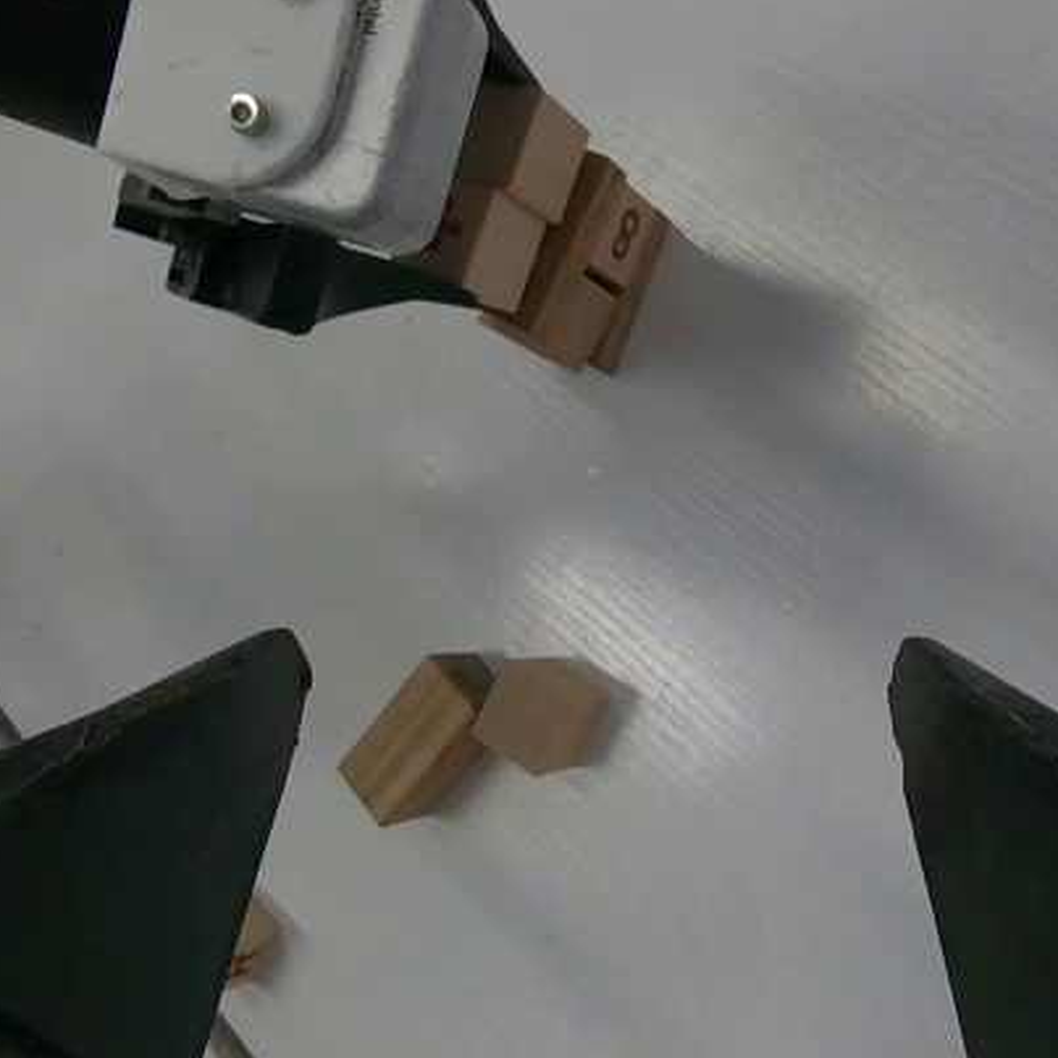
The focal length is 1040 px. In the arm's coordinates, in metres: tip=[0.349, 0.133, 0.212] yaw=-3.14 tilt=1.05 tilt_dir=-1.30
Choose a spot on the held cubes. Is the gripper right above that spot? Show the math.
Held cubes: pixel (518, 195)
Spot straight below the gripper: (882, 655)
Error right in the picture ≈ -0.077 m
Error up in the picture ≈ 0.126 m
Picture right, in the arm's axes = (cos(yaw), sin(yaw)) = (cos(-3.14), sin(-3.14)) = (-1.000, -0.002)
Picture up, in the arm's axes = (-sin(yaw), cos(yaw)) = (0.002, -1.000)
Move = error right · picture right + error up · picture up = -0.077 · (-1.000, -0.002) + 0.126 · (0.002, -1.000) = (0.077, -0.126) m
Goal = tip + move = (0.349, 0.133) + (0.077, -0.126) = (0.426, 0.007) m
Length of the move = √(0.077² + (-0.126)²) = 0.148 m
Lined up (within 0.02 m)? 0.148 ≥ 0.02, so no
